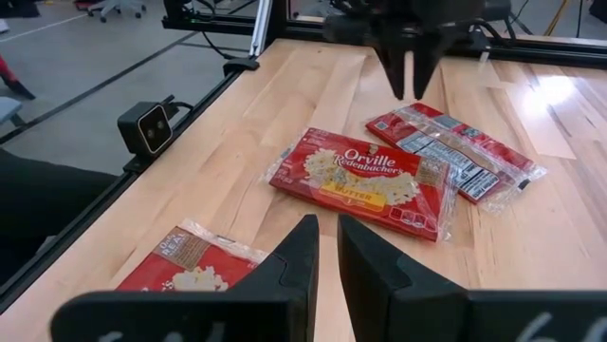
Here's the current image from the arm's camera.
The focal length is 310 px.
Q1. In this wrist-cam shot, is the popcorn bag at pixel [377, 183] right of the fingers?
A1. yes

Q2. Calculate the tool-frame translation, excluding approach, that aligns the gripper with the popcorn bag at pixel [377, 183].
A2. 0.065 m right / 0.062 m down

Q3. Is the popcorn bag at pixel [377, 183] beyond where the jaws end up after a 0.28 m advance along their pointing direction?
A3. no

